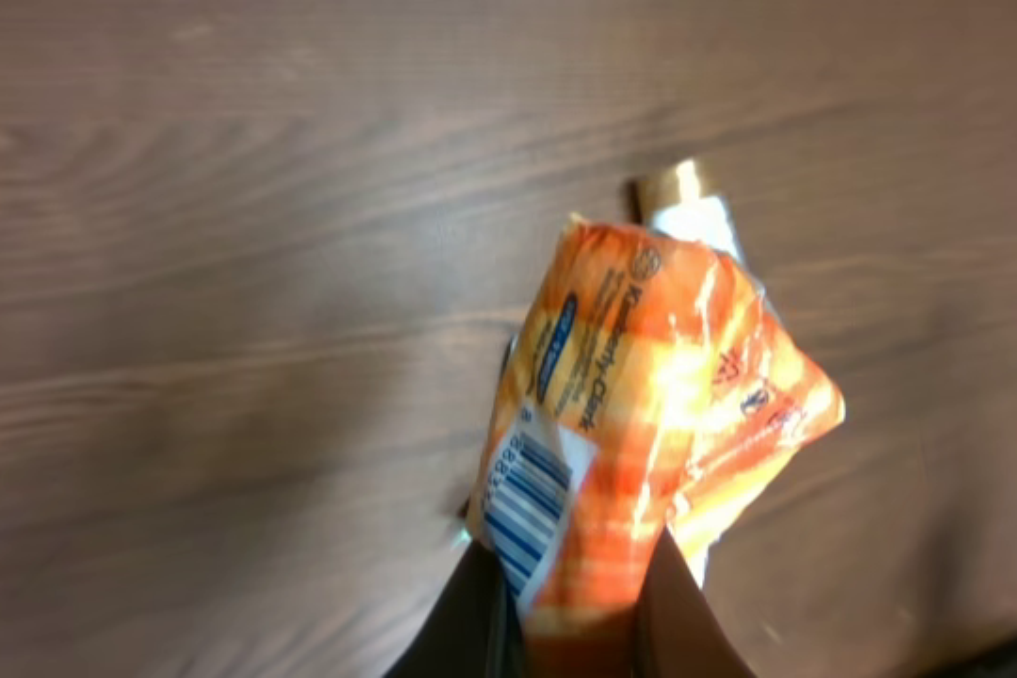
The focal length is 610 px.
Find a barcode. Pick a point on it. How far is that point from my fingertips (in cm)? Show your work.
Where the fingertips would meet: at (553, 558), depth ≈ 9.5 cm
Barcode: at (528, 483), depth ≈ 7.2 cm
Forward = object depth - fingertip depth = 7.2 - 9.5 = -2.3 cm
Right of the fingertips ≈ -0.3 cm
Down from the fingertips ≈ -1.7 cm
Total distance = sqrt(forward^2 + right^2 + down^2) = sqrt((-2.3)^2 + (-0.3)^2 + (-1.7)^2) = 2.9 cm
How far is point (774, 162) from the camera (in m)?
0.445
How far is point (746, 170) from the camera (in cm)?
43.8
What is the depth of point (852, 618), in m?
0.496
